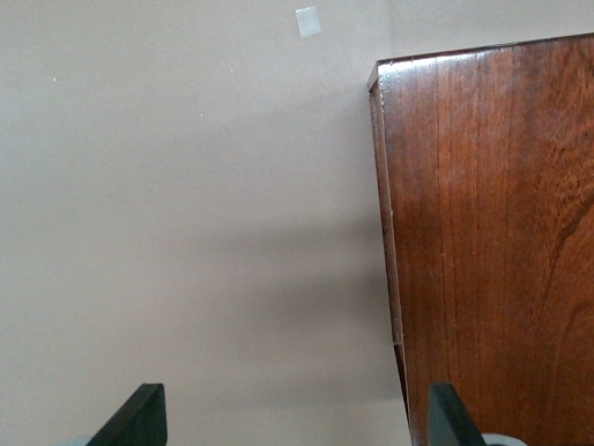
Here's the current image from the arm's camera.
From the lens, the surface at (342, 359) is about sixty centimetres away.
The distance from the camera to the surface at (221, 16) minus the distance to the surface at (510, 235) comes out to eighteen centimetres.
From the lens, the surface at (341, 273) is about fifty-eight centimetres away.
